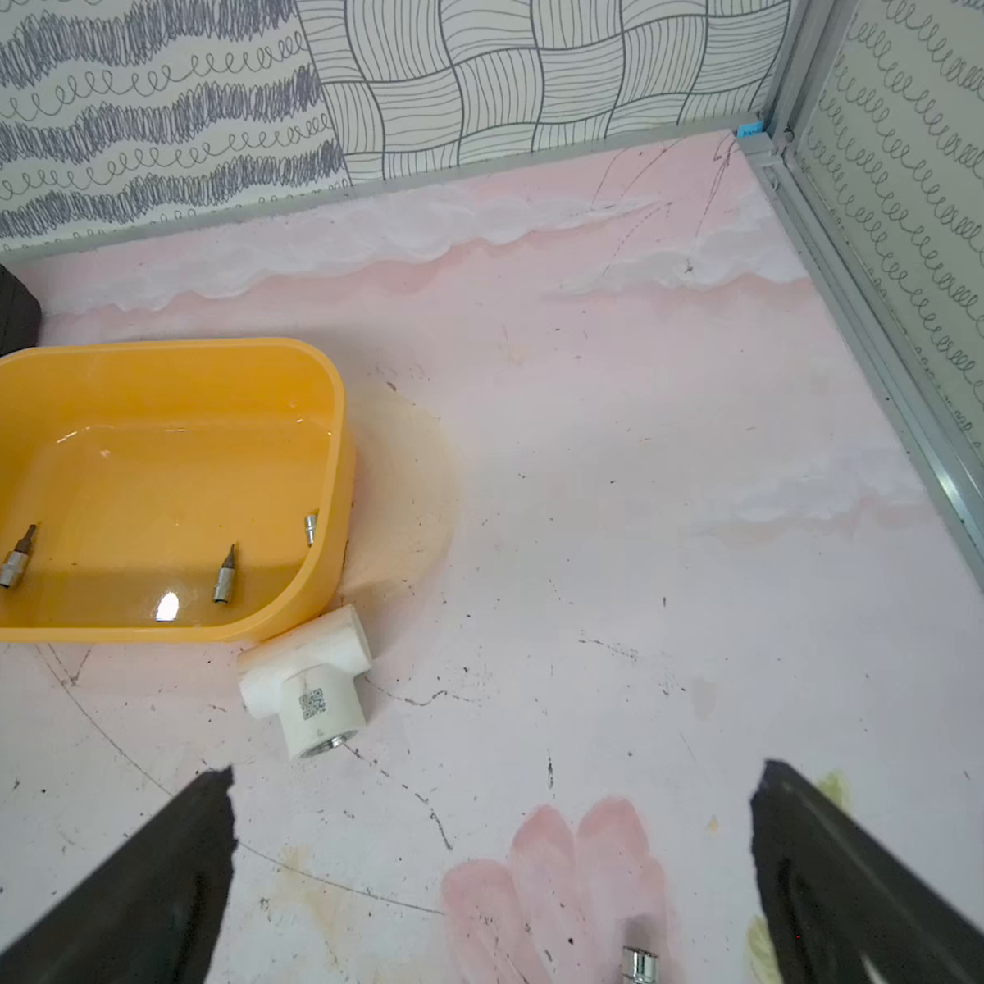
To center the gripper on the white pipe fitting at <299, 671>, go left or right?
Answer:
Left
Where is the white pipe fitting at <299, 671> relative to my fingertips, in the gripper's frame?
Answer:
Left: 9.3 cm, then down: 11.1 cm, then forward: 13.9 cm
